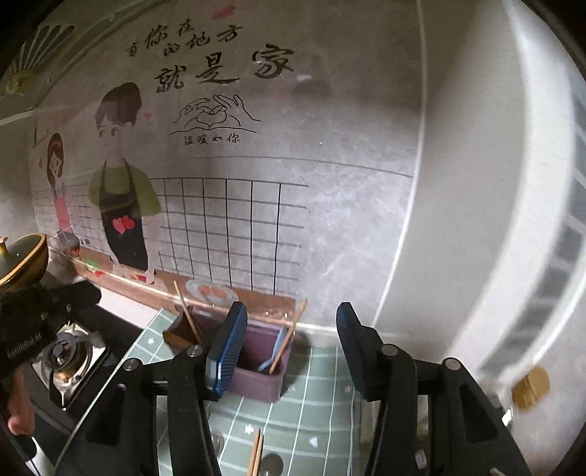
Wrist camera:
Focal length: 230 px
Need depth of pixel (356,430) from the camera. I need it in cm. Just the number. 24.1
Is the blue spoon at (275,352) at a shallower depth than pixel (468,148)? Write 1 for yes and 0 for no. 0
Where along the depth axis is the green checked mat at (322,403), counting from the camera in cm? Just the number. 30.7
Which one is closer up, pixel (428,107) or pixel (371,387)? pixel (371,387)
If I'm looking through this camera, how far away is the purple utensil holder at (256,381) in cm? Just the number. 27.0
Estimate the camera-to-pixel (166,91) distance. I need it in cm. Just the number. 25.4
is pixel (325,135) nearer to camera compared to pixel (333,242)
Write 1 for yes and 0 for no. 1
